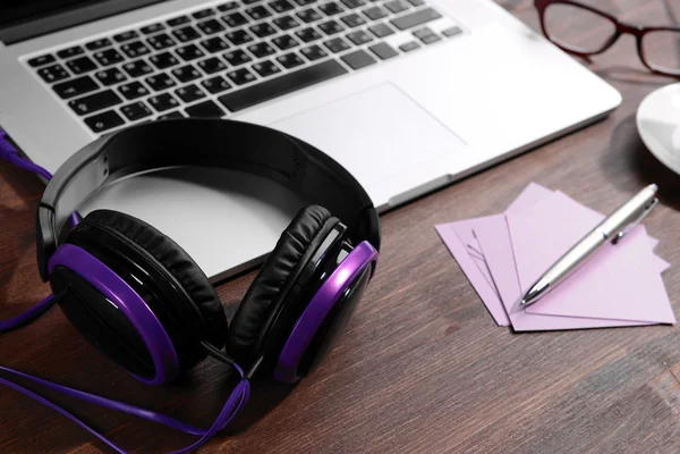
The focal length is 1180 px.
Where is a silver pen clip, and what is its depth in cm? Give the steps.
Position in the image: (635, 221)
Edge pixels: (612, 243), (657, 200)
Size in the image = √((657 - 612)² + (243 - 200)²) = 62 px
Actual size ≈ 3.8 cm
Depth = focal length × actual size / size in the image = 1180 × 3.8 / 62 = 72.3 cm
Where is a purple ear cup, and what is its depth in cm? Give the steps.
Position in the image: (113, 305)
Edge pixels: (56, 252), (176, 373)
Size in the image = √((176 - 56)² + (373 - 252)²) = 170 px
Actual size ≈ 8.1 cm
Depth = focal length × actual size / size in the image = 1180 × 8.1 / 170 = 56.2 cm
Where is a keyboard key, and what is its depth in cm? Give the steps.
Position in the image: (281, 85)
Edge pixels: (223, 104), (341, 66)
Size in the image = √((341 - 223)² + (104 - 66)²) = 124 px
Actual size ≈ 8.1 cm
Depth = focal length × actual size / size in the image = 1180 × 8.1 / 124 = 77.1 cm
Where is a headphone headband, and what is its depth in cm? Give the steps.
Position in the image: (203, 152)
Edge pixels: (57, 173), (353, 176)
Size in the image = √((353 - 57)² + (176 - 173)²) = 296 px
Actual size ≈ 16.9 cm
Depth = focal length × actual size / size in the image = 1180 × 16.9 / 296 = 67.4 cm
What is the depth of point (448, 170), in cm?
73.0
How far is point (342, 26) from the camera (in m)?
0.829
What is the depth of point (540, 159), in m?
0.766
